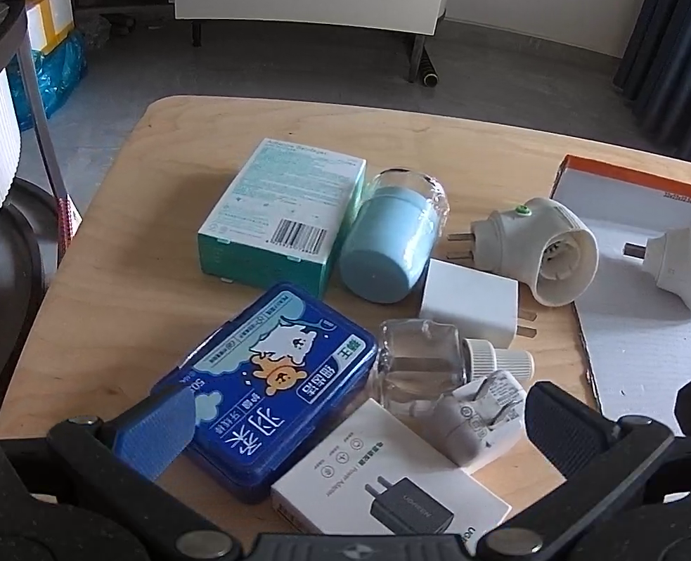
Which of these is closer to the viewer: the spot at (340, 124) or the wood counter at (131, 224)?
the wood counter at (131, 224)
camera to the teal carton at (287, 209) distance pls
roughly 279 millimeters
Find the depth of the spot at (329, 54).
roughly 1340 millimeters
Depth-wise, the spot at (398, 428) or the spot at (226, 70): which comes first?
the spot at (398, 428)
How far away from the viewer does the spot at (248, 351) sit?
roughly 215 millimeters
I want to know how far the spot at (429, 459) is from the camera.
roughly 196 millimeters
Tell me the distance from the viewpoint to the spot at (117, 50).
roughly 1269 millimeters
